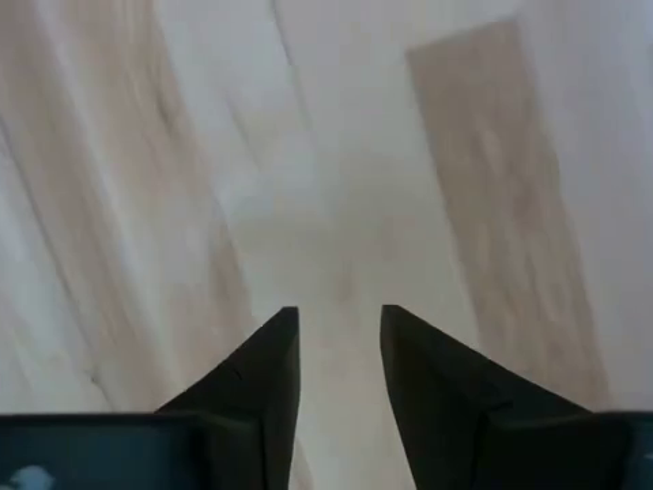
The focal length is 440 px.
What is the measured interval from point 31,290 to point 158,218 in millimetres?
65

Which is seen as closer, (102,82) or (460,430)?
(460,430)

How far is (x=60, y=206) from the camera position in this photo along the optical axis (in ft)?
0.574

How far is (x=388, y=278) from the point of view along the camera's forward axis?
182 millimetres

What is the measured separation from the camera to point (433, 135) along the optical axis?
0.174 meters

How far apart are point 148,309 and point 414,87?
5.51 inches

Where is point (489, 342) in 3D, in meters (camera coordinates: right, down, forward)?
(0.067, 0.041, 0.187)

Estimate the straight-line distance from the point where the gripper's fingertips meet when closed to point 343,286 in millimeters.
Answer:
72

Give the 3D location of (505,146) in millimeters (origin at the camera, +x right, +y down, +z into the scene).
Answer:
(69, -38, 176)

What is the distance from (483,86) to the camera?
172mm

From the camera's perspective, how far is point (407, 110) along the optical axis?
17.3 cm

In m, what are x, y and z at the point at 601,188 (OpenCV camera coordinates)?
(0.108, -0.022, 0.178)

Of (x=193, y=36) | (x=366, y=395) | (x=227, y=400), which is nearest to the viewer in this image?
(x=227, y=400)

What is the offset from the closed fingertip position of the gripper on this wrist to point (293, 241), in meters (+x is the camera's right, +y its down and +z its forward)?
(-0.017, -0.022, 0.069)

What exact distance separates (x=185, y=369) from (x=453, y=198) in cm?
13.3

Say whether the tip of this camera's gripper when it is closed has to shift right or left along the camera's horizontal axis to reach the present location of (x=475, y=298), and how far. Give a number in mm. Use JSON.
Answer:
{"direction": "right", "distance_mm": 57}

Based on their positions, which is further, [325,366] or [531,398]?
[325,366]

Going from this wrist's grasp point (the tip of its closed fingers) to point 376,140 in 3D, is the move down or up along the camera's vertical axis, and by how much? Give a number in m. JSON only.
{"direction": "up", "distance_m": 0.061}

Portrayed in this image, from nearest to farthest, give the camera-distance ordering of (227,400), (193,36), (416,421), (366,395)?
(227,400)
(416,421)
(193,36)
(366,395)

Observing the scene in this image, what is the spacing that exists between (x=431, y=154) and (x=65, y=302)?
16.4cm

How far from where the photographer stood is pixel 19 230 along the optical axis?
176mm

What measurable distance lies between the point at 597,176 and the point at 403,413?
13.9 centimetres

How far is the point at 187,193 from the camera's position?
0.175 meters

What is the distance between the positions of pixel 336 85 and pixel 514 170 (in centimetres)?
7.7

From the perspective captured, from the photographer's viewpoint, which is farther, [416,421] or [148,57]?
[148,57]

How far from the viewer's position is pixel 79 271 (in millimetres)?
179

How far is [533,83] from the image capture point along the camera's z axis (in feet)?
0.566
